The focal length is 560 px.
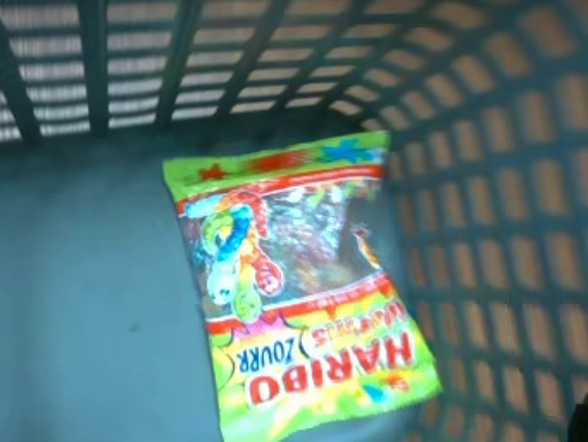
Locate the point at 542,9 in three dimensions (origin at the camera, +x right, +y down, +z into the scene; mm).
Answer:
(104, -88, 235)

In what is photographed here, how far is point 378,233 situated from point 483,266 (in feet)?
0.238

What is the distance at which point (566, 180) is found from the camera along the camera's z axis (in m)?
0.254

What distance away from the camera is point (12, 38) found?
0.666 feet

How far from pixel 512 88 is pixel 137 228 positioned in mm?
220

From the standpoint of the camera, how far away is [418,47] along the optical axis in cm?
28.6

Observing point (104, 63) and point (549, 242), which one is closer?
point (104, 63)

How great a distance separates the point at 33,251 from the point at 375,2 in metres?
0.227

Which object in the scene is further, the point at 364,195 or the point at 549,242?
the point at 364,195

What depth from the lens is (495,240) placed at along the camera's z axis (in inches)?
11.84

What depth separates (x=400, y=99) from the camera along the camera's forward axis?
0.333 meters

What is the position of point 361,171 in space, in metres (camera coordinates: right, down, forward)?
(0.042, -0.031, 0.352)

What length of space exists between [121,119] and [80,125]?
0.022 meters

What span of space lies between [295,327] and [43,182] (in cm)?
16.9

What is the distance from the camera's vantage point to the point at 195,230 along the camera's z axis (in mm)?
335

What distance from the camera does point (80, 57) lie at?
0.230 metres

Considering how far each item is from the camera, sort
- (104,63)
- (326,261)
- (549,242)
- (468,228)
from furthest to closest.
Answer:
(326,261), (468,228), (549,242), (104,63)

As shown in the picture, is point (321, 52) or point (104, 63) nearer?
point (104, 63)

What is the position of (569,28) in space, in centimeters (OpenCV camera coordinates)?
(11.3, -7.9, 23.1)

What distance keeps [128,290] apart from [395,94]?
196mm

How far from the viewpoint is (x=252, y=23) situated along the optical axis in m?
0.236

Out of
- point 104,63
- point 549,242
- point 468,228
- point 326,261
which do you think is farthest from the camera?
point 326,261

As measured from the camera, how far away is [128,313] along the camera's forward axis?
32.9 cm
